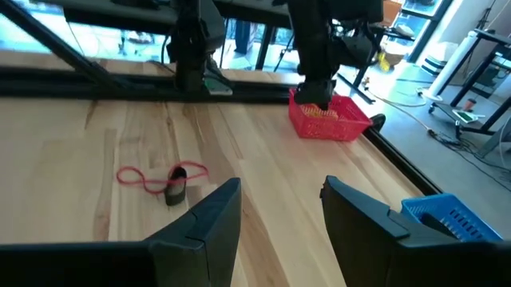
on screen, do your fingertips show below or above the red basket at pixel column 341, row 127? below
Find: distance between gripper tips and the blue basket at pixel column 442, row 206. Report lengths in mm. 384mm
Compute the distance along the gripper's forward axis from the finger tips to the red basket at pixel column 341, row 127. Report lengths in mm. 390mm
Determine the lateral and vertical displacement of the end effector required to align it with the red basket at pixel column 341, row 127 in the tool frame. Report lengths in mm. right by 147mm, then down by 94mm
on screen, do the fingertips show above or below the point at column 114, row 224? above
